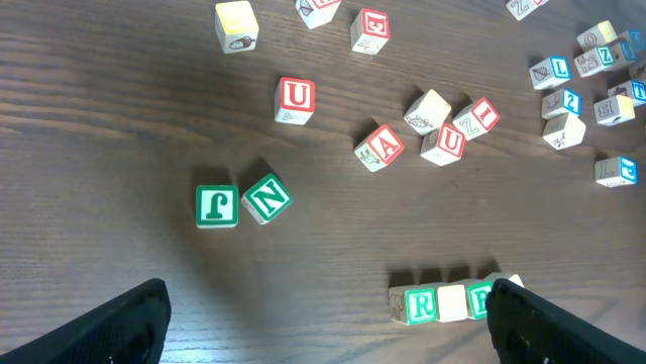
The distance between the camera and pixel <371, 278> comes out to 0.309 m.
Looking through the camera, pixel <201, 16> is about 0.305 m away.
distance from pixel <194, 139> to pixel <371, 278> is roughly 0.204 m
The camera depth at pixel <356, 238> is 0.311 m.
The estimated depth of pixel <300, 239> from the camera is 0.294 m.
The estimated depth of pixel <194, 139> from the camera is 0.281 m.
From the viewpoint of this photo, pixel <225, 66> is 0.303 m away.
